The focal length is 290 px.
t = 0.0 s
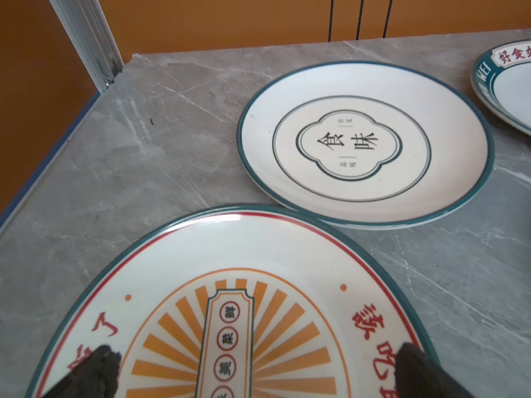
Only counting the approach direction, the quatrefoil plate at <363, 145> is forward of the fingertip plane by 184 mm.
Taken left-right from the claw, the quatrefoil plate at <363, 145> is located 97 mm to the right.
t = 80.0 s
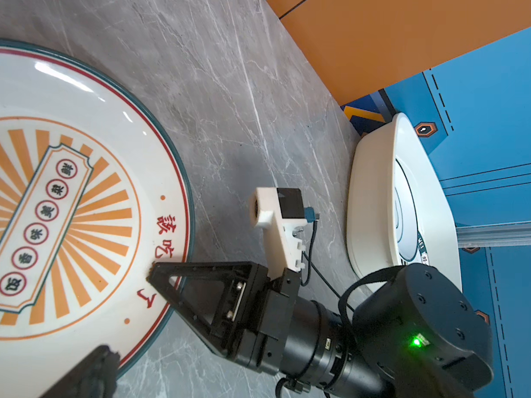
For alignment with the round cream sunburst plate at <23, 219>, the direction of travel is left.
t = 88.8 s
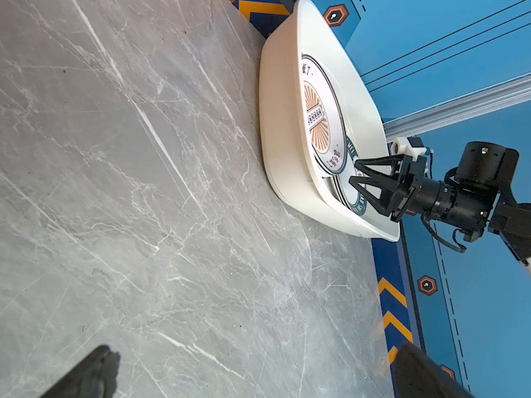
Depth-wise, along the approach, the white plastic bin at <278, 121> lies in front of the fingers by 329 mm.
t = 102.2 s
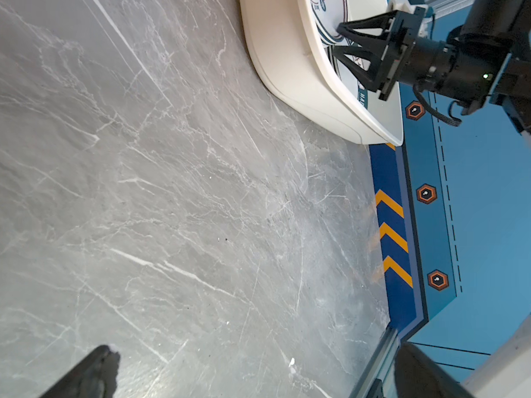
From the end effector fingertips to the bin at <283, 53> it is 273 mm.
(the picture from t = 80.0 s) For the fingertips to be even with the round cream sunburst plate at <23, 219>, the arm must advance 96 mm.
